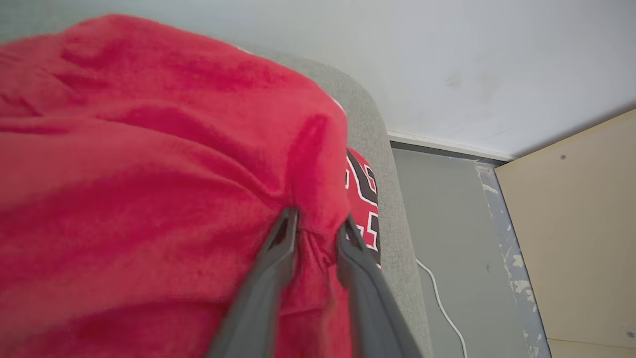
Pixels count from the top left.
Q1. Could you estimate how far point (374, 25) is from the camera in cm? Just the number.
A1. 37.6

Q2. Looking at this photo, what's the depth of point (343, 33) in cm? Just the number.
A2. 38.4

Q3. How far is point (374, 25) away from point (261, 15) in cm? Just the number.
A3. 17.2

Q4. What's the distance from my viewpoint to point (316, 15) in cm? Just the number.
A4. 35.2

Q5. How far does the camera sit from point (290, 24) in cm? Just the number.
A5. 36.2

